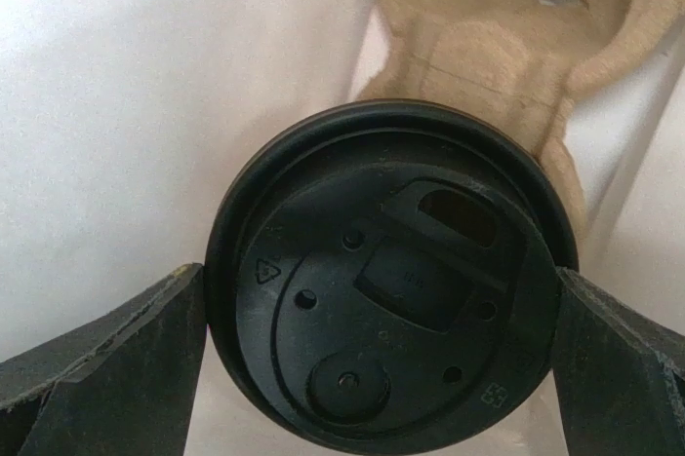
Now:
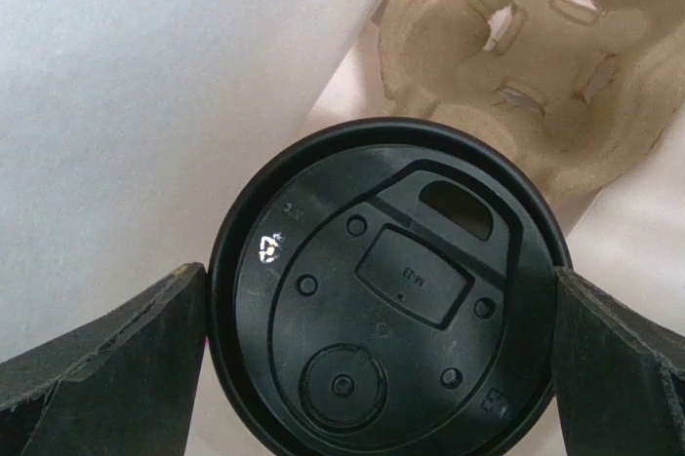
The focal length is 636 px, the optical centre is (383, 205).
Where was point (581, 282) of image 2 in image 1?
on the gripper
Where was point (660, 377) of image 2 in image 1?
on the gripper
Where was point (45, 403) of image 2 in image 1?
on the gripper
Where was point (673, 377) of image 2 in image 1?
on the gripper
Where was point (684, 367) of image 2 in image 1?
on the gripper
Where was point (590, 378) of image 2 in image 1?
on the gripper
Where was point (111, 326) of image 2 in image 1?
on the gripper
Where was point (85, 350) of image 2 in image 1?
on the gripper
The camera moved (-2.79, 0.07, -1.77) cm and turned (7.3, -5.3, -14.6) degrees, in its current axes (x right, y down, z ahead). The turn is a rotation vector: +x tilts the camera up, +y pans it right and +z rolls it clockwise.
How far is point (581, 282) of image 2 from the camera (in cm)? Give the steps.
Match in image 1: it moves with the camera, so can't triangulate
Estimated depth ≈ 13.3 cm
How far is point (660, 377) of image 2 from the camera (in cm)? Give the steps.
Match in image 1: it moves with the camera, so can't triangulate
Estimated depth ≈ 8.9 cm
